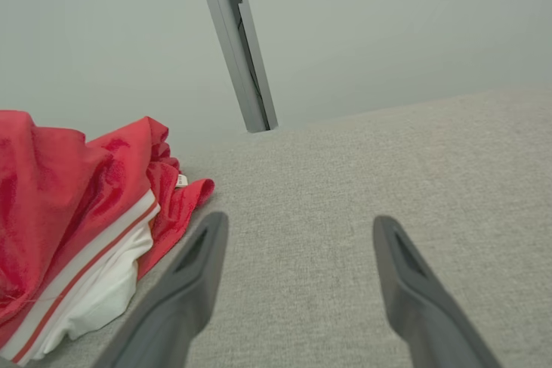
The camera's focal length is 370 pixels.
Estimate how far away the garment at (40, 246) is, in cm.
20.2
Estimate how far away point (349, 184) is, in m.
0.286
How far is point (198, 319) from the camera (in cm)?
8.3
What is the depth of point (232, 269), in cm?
23.0
